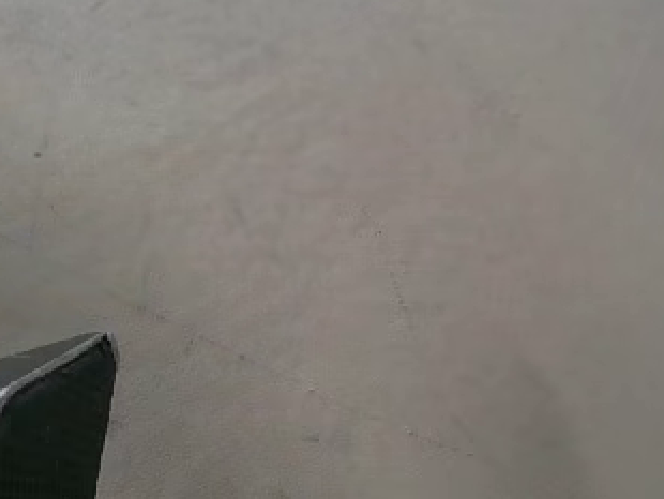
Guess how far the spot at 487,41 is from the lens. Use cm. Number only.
18.6
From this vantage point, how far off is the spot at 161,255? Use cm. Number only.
13.6
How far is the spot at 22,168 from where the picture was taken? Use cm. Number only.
14.0
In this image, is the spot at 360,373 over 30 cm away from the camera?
no
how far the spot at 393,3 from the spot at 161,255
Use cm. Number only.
8.4
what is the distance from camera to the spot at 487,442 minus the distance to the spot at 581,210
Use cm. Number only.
-3.3
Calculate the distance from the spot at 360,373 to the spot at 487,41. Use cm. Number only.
8.9
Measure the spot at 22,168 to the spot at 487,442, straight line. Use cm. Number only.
8.7
